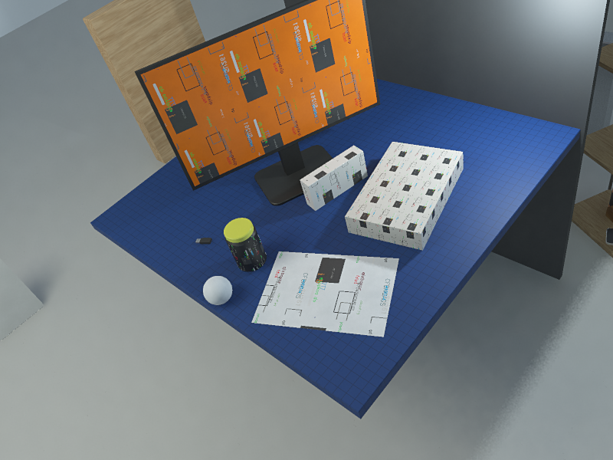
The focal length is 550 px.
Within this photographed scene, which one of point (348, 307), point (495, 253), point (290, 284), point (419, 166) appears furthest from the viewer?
point (495, 253)

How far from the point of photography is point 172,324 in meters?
2.08

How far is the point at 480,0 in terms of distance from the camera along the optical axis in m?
1.36

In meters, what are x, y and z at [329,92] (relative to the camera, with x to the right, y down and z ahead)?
(0.060, -0.355, 1.409)

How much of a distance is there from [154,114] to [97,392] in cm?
136.1

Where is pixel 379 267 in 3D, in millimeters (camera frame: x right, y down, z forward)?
(166, 86, 1241)

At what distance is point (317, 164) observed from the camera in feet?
5.03

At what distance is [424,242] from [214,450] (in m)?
0.96

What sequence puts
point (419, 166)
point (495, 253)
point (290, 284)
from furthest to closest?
point (495, 253) > point (419, 166) > point (290, 284)

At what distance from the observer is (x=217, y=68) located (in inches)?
49.07

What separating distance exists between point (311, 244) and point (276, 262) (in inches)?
3.85

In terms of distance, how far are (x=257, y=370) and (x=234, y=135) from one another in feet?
2.83

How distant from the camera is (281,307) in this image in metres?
1.23

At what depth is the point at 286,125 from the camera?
4.640ft

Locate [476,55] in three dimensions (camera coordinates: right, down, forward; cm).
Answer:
(45.9, -47.2, 147.7)

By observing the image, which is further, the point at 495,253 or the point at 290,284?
the point at 495,253

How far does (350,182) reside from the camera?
1.44 meters

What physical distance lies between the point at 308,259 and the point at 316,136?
487 mm

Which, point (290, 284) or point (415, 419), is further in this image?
point (415, 419)

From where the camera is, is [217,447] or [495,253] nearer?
[217,447]

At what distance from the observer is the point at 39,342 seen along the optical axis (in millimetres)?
2163

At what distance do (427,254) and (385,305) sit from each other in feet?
0.54

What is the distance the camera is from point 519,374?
164.3 centimetres
